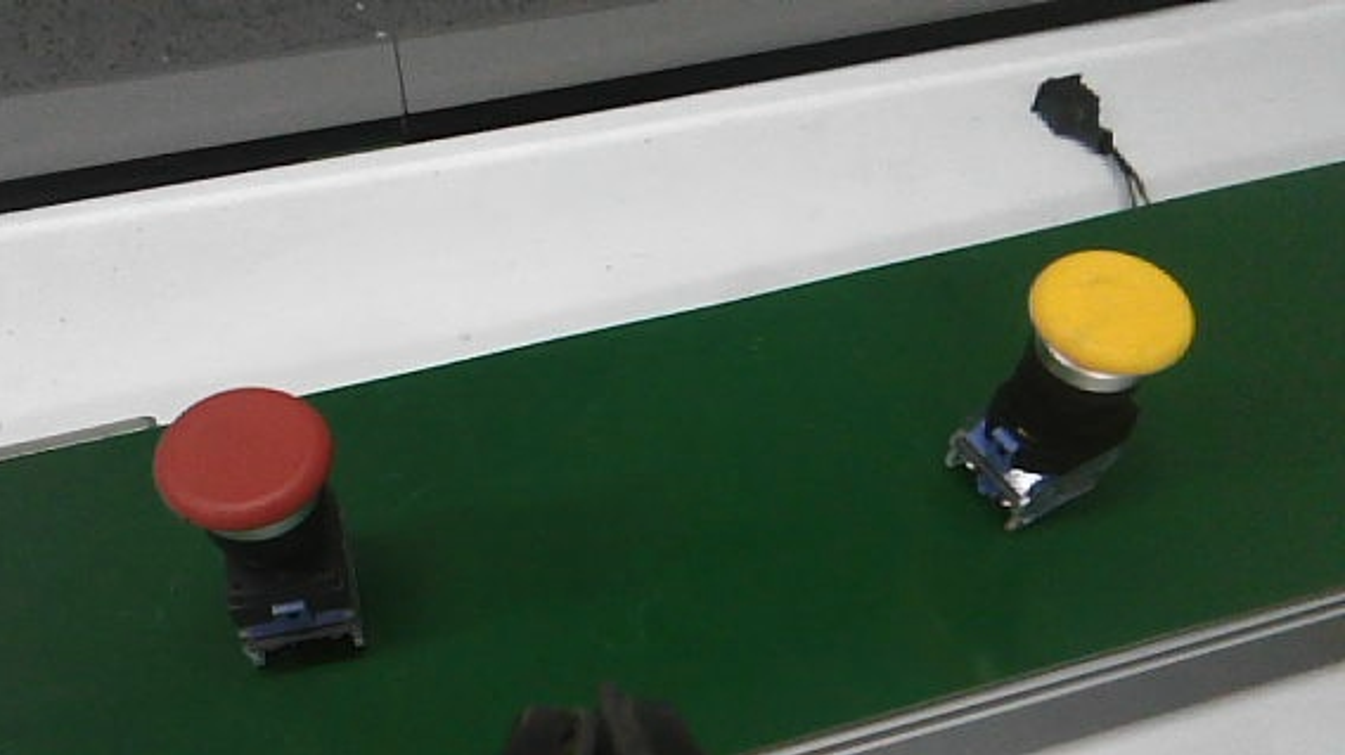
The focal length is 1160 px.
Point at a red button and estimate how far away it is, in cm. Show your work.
Pixel: (247, 455)
Edge pixels: (155, 460), (332, 460)
Size in the image = 332 - 155 = 177 px
Actual size ~ 3.7 cm
Depth = focal length * actual size / size in the image = 1160 * 3.7 / 177 = 24.2 cm
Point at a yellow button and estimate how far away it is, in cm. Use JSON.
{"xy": [1116, 318], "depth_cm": 27.5}
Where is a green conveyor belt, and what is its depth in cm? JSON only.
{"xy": [699, 510], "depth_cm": 33.4}
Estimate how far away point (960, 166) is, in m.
0.509
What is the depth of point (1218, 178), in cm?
50.5
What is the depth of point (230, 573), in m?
0.276
